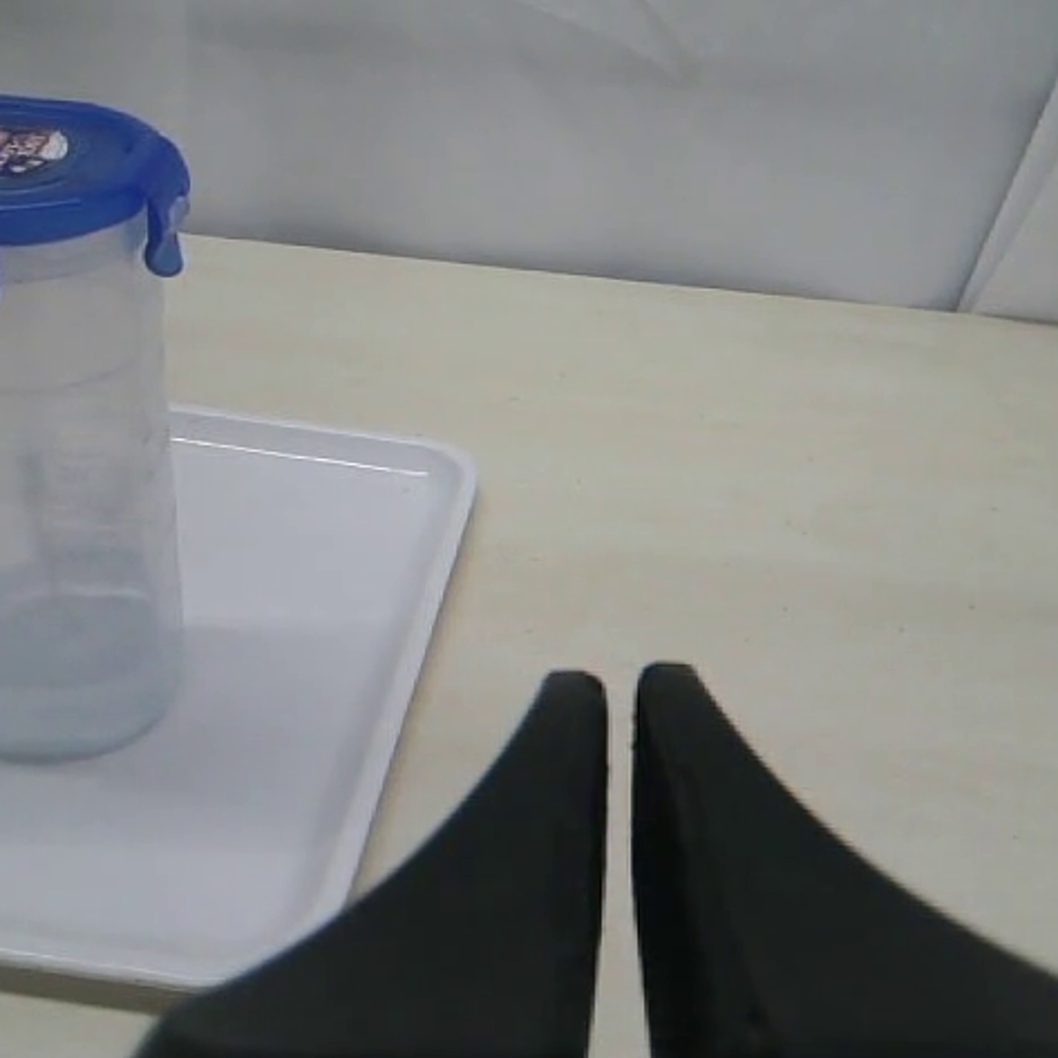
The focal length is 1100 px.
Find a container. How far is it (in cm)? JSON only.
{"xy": [50, 493], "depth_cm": 29.4}
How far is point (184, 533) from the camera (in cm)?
44.5
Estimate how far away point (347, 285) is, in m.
0.660
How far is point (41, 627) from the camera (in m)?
0.321
